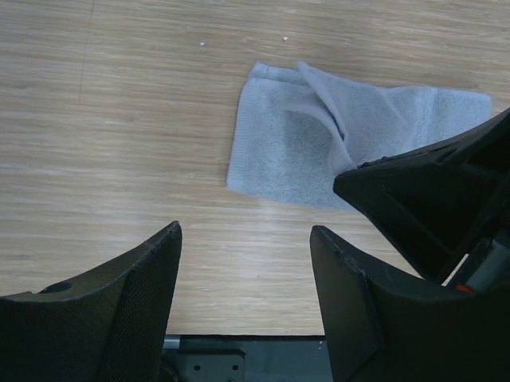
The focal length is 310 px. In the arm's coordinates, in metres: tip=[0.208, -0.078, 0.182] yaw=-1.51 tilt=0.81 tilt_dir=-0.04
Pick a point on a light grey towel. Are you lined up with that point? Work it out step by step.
Light grey towel: pixel (311, 123)
Spot straight below the gripper: (233, 198)
Error right in the image ≈ 0.080 m
Error up in the image ≈ 0.076 m
Image right, in the arm's axes = (cos(yaw), sin(yaw)) = (cos(-1.51), sin(-1.51)) = (0.061, -0.998)
Image up, in the arm's axes = (-sin(yaw), cos(yaw)) = (0.998, 0.061)
Move = error right × image right + error up × image up = 0.080 × (0.061, -0.998) + 0.076 × (0.998, 0.061) = (0.081, -0.075) m
Goal = tip + move = (0.208, -0.078) + (0.081, -0.075) = (0.289, -0.153) m
Length of the move = √(0.081² + (-0.075)²) = 0.110 m
Lined up (within 0.02 m)? 0.110 ≥ 0.02, so no
